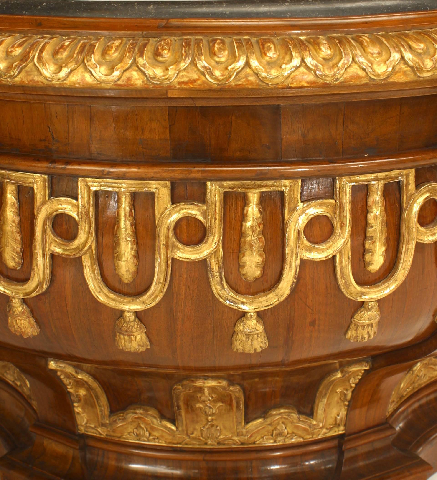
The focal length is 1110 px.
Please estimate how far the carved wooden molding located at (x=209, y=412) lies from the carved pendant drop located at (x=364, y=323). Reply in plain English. The estimated distance from the carved pendant drop located at (x=364, y=323) to the carved wooden molding located at (x=209, y=412) is 0.9 feet.
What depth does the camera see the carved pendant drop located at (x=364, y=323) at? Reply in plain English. The depth at the carved pendant drop located at (x=364, y=323) is 5.0 feet.
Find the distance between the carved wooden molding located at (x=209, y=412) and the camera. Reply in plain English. The carved wooden molding located at (x=209, y=412) has a depth from the camera of 5.4 feet.
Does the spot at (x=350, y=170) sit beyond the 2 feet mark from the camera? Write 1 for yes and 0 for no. 1
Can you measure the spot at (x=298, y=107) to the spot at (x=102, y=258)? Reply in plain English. Going straight from the spot at (x=298, y=107) to the spot at (x=102, y=258) covers 1.1 feet.
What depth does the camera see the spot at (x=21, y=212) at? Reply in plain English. Looking through the camera, the spot at (x=21, y=212) is about 4.9 feet away.
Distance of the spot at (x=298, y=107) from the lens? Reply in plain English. From the look of it, the spot at (x=298, y=107) is 4.6 feet from the camera.
